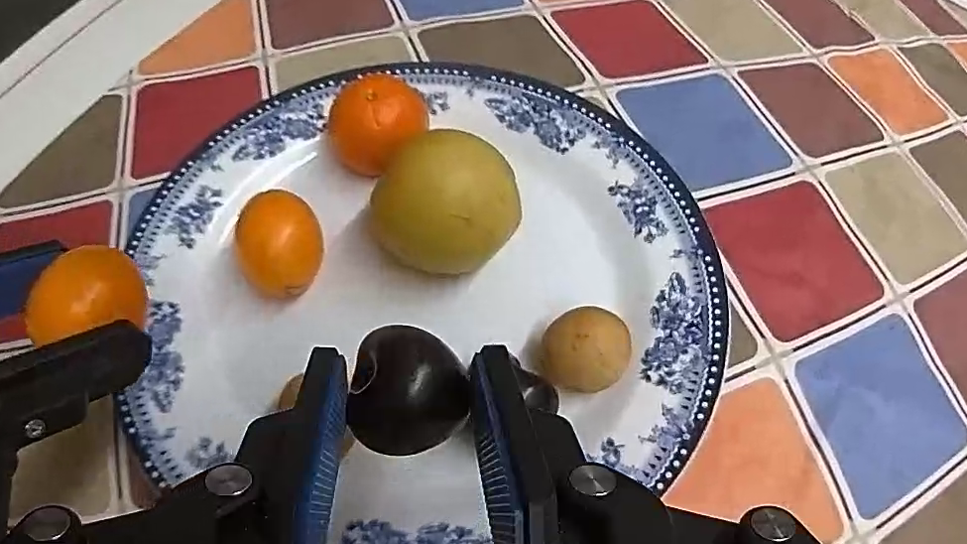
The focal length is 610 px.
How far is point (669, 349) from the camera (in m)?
0.181
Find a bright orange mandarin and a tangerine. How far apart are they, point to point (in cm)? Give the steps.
Bright orange mandarin: pixel (275, 236), depth ~ 19.8 cm
Tangerine: pixel (379, 111), depth ~ 22.7 cm
Offset in the image plane ~ 5.6 cm
Depth offset = 22.7 - 19.8 = 2.9 cm
Straight-line distance = sqrt(offset in the image plane**2 + depth offset**2) = sqrt(5.6**2 + 2.9**2) = 6.3 cm
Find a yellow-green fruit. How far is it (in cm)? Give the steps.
Pixel: (445, 204)
Edges: (406, 265), (488, 143)
Size in pixels = sqrt((488 - 406)**2 + (265 - 143)**2) = 147 px
Physical size ~ 4.8 cm
Depth = focal length * physical size / size in pixels = 610 * 4.8 / 147 = 19.9 cm
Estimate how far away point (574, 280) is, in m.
0.208
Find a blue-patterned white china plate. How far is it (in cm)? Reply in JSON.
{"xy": [610, 231], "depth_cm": 21.8}
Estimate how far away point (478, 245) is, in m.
0.194
